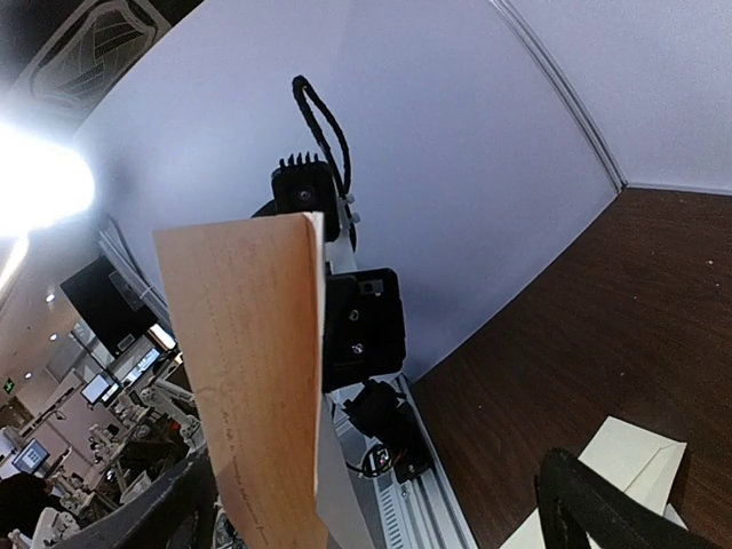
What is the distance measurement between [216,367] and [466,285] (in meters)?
0.798

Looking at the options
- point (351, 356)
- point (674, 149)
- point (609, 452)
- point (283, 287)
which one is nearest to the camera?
point (283, 287)

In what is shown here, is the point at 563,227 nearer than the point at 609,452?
No

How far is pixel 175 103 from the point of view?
2.210 ft

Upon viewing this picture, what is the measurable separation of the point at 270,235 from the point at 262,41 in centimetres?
77.0

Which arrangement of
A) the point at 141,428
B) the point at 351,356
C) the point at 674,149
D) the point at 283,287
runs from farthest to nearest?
the point at 141,428 → the point at 674,149 → the point at 351,356 → the point at 283,287

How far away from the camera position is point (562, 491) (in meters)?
0.078

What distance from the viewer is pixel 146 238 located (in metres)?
0.721

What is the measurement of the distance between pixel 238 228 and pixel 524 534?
46.9cm

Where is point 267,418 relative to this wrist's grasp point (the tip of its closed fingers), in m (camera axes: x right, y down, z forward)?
(-0.027, -0.019, -0.003)

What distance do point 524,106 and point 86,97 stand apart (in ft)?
7.940

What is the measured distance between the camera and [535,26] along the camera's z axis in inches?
27.77

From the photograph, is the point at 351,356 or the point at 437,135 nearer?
the point at 351,356

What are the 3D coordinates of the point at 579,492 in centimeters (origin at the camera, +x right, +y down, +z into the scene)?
(4.7, 5.0, 7.0)

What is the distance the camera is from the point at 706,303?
0.404 metres

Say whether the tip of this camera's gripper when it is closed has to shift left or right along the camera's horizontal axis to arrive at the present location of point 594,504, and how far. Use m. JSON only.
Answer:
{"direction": "right", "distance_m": 0.046}

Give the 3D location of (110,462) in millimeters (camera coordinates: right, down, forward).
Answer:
(-2402, 1750, 2709)

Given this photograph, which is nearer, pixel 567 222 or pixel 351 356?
pixel 351 356

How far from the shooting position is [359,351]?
0.222m

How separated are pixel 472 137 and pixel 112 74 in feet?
7.788

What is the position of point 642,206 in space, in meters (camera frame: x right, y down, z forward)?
(0.578, -0.141, 0.682)

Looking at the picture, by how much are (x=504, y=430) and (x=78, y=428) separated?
13.652ft

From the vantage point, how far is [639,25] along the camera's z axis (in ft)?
1.526

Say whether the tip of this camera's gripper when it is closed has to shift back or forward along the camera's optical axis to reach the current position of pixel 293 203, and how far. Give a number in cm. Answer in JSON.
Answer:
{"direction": "forward", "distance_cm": 12.7}

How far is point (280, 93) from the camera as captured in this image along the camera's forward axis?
0.705m

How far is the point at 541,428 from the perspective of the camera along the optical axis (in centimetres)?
48.2

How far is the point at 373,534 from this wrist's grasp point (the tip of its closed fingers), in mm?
550
